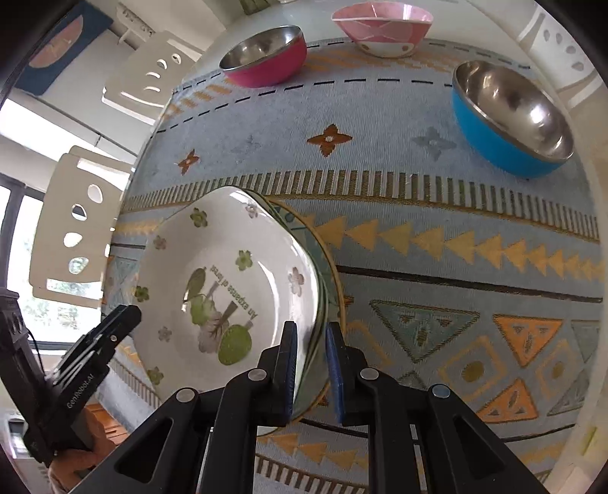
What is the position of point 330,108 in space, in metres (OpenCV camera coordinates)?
(0.025, -0.173, 0.208)

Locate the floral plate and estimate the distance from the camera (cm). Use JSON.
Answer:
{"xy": [228, 281], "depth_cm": 17.9}

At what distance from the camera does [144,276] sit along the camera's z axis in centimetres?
18.6

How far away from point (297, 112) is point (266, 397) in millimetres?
267

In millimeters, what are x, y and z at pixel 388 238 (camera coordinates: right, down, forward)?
(62, -24, 169)

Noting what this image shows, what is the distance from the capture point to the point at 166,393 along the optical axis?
0.513 ft

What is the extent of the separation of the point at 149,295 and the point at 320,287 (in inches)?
6.71

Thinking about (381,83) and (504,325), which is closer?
(504,325)

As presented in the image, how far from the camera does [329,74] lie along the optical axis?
0.22 metres

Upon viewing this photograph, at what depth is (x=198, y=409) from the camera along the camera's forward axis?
63 millimetres

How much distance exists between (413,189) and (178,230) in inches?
8.01

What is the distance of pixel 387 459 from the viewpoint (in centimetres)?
4.1

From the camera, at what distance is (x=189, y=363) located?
0.582ft

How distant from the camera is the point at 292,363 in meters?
0.09

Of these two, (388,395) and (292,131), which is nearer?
(388,395)

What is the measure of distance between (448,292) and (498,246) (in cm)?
5.9

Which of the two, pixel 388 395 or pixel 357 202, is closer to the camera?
pixel 388 395

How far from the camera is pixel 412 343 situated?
5.92 inches

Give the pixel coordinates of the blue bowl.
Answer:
(508, 118)
